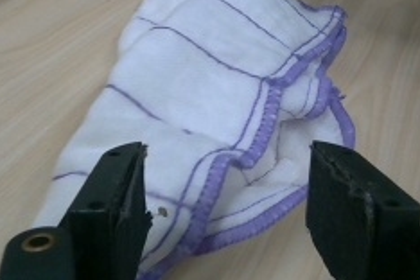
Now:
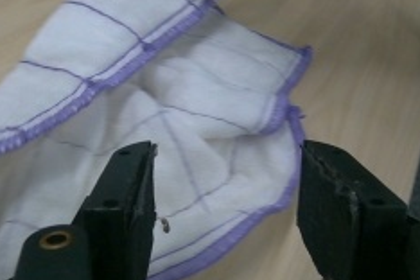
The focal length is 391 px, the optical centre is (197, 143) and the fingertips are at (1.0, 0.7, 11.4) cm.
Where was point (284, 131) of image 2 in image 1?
[327, 114]
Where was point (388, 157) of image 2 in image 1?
out of view
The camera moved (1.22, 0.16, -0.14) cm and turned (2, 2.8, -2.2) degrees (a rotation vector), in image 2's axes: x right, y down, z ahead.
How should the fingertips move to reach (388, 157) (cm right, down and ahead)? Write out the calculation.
In image 1: out of view, so can't triangulate
Depth by eye ≈ 23.5 cm
Right of the camera = (x − centre x) × depth / focal length = (388 − 197) × 23.5 / 391 = 11.5 cm
Down from the camera = (y − centre y) × depth / focal length = (157 − 143) × 23.5 / 391 = 0.8 cm
From the fingertips = (right, down, depth) − fingertips = (11.5, 0.8, 23.5) − (1.0, 0.7, 11.4) = (10.5, 0.1, 12.1) cm
Would closing now pinch that exact spot? no
